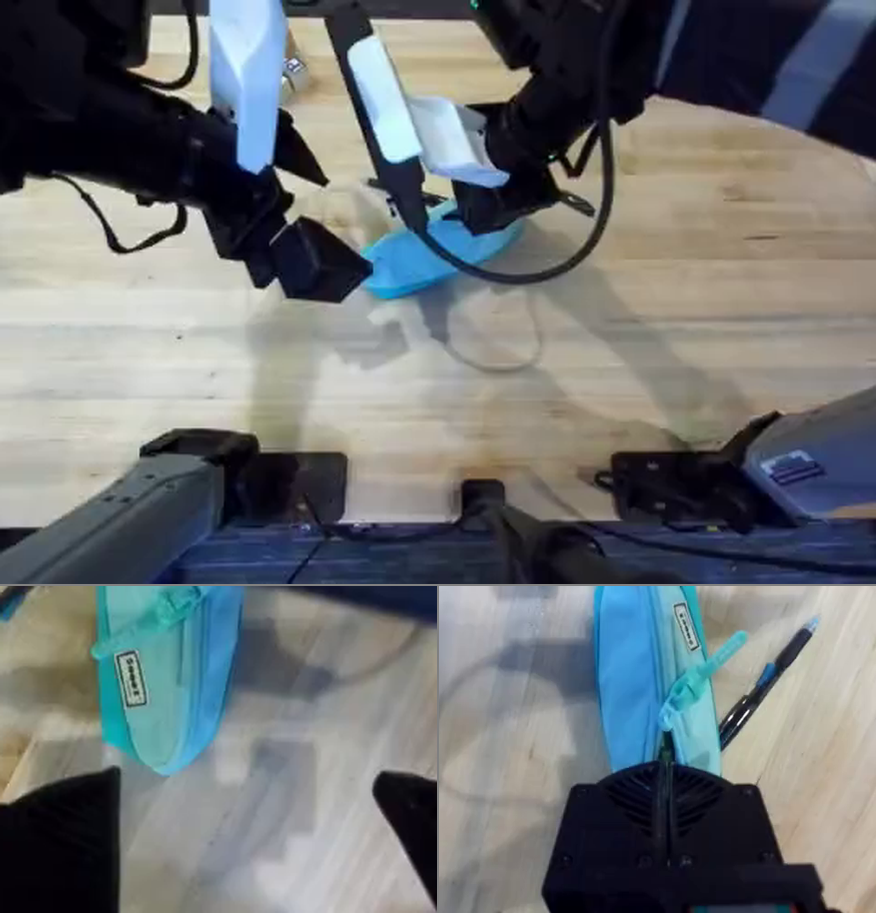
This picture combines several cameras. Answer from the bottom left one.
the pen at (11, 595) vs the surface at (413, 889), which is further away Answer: the surface at (413, 889)
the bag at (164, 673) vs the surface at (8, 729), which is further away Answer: the surface at (8, 729)
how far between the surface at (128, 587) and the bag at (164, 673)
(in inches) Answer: 2.0in
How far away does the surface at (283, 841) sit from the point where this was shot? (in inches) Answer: 15.6in
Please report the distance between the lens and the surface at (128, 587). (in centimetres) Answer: 30.4cm
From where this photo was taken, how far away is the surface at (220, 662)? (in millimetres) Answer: 318mm
